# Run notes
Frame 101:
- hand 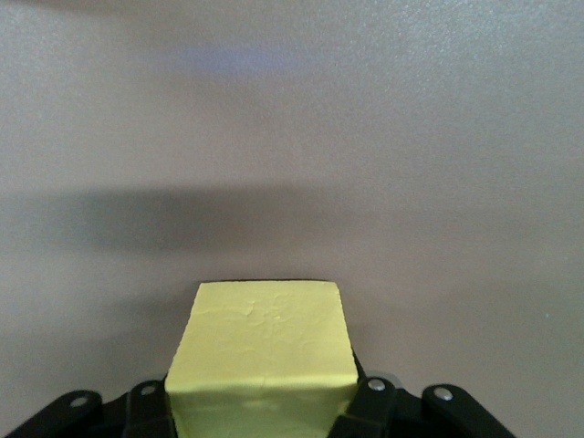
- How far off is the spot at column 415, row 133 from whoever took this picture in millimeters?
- 148 mm
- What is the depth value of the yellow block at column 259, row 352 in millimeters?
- 117 mm
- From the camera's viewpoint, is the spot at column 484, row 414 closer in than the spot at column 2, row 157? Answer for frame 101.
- yes
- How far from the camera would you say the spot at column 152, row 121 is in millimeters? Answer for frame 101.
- 154 mm
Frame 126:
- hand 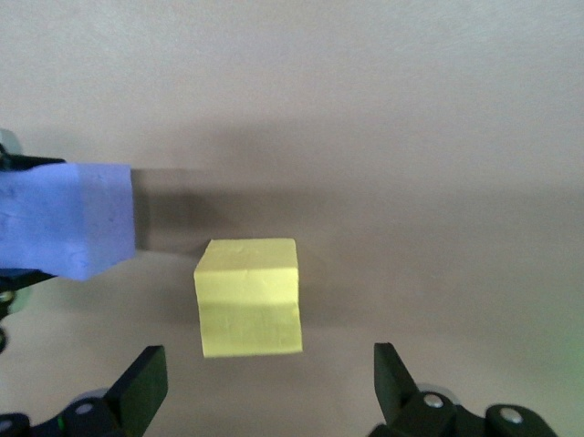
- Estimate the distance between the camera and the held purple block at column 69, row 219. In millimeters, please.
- 192 mm
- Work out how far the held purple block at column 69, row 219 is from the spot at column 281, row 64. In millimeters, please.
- 158 mm
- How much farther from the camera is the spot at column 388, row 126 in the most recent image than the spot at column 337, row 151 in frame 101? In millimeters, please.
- 81 mm
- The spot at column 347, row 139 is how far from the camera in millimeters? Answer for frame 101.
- 151 mm
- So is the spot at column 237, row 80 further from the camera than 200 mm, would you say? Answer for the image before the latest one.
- no
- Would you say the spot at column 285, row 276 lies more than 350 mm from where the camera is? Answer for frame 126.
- no
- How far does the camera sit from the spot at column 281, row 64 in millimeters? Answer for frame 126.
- 230 mm
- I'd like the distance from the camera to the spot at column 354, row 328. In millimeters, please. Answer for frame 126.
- 286 mm
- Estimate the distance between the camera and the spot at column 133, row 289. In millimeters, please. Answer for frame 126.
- 301 mm
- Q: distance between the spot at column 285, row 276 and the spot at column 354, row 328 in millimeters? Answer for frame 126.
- 125 mm
